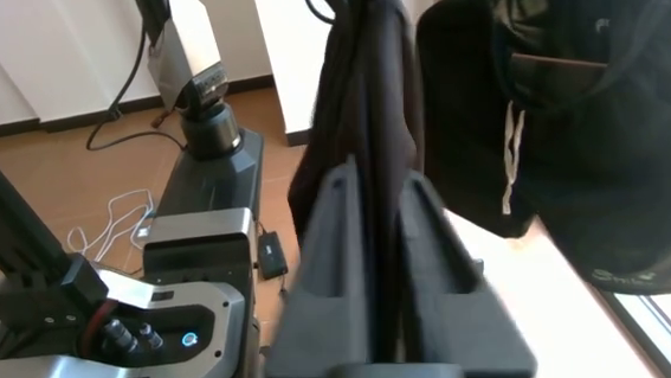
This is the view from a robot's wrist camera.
From the viewpoint of this shot, is point x=653, y=120 under 0.2 m away?
=> No.
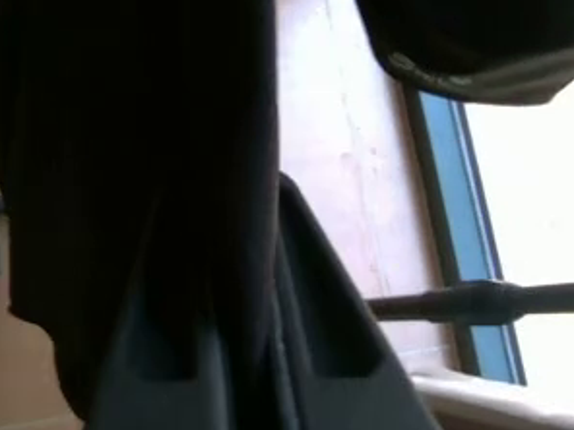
From the viewpoint of this shot, is point x=441, y=254 under 2.7 m away?
=> Yes.
